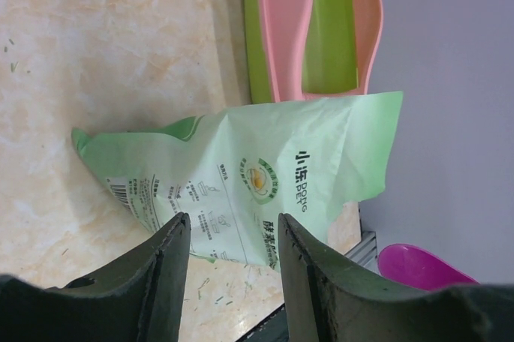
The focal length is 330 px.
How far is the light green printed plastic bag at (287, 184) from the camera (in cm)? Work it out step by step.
Physical size: about 26.9 cm
Edge pixels: (118, 199), (384, 176)
Size in the image = sqrt((384 - 118)^2 + (199 - 176)^2) = 267 px
Depth = focal length * physical size / size in the image = 330 * 26.9 / 267 = 33.2 cm
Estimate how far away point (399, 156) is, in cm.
83.7
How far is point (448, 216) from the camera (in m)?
0.791
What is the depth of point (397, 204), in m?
0.871
